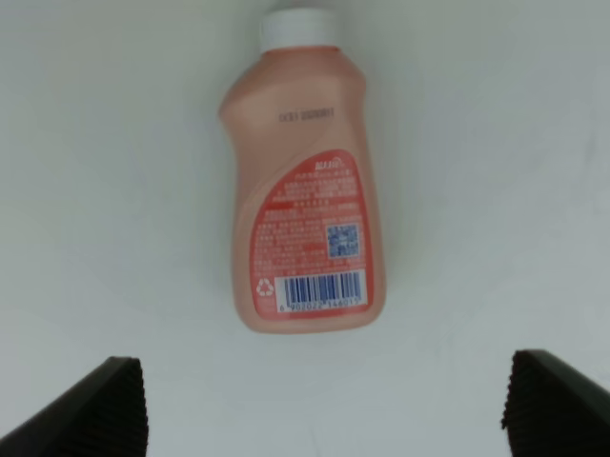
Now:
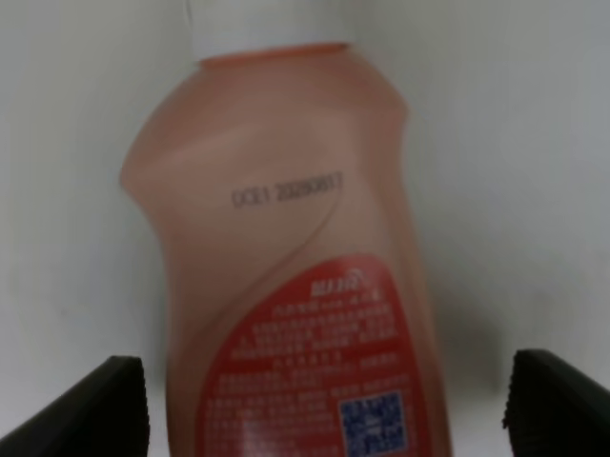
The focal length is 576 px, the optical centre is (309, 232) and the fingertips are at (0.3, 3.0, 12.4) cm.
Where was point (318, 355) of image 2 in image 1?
[317, 200]
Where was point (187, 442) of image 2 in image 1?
[244, 250]
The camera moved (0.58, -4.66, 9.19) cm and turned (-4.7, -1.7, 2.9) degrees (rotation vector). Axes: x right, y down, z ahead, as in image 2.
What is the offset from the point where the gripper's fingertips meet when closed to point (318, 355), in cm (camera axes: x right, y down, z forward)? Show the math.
Same point in image 1: (317, 200)
Lens distortion: small
Without the rotation = (317, 200) rotated by (4.7, 1.7, -2.9) degrees = (331, 151)
Shift in y = 151 - 355 = -204 px
Pixels from centre = 151 - 232 = -81 px
Depth = (focal length * move down - pixels from centre * move ahead) / shift = (576 * (-4.66) - (-81) * 9.19) / (-204) = (-2684.16 - (-744.39)) / (-204) = -1939.77 / (-204) = 9.5 cm
Right of the camera = (x - centre x) * depth / focal length = (318 - 309) * 9.5 / 576 = 0.1 cm
Down from the camera = (y - centre y) * depth / focal length = (355 - 232) * 9.5 / 576 = 2.0 cm
Offset = (right, down, depth) - fingertips = (0.1, 2.0, 9.5) - (0.3, 3.0, 12.4) = (-0.2, -1.0, -2.9) cm
Would closing now pinch that exact spot? no
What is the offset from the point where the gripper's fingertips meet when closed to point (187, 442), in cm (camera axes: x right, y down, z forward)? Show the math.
Same point in image 1: (244, 250)
Lens distortion: small
Without the rotation = (244, 250) rotated by (4.7, 1.7, -2.9) degrees = (261, 206)
Shift in y = 206 - 442 = -236 px
Pixels from centre = 206 - 232 = -26 px
Depth = (focal length * move down - pixels from centre * move ahead) / shift = (576 * (-4.66) - (-26) * 9.19) / (-236) = (-2684.16 - (-238.94)) / (-236) = -2445.22 / (-236) = 10.4 cm
Right of the camera = (x - centre x) * depth / focal length = (187 - 309) * 10.4 / 576 = -2.2 cm
Down from the camera = (y - centre y) * depth / focal length = (442 - 232) * 10.4 / 576 = 3.8 cm
Offset = (right, down, depth) - fingertips = (-2.2, 3.8, 10.4) - (0.3, 3.0, 12.4) = (-2.5, 0.8, -2.0) cm
Would closing now pinch that exact spot? maybe
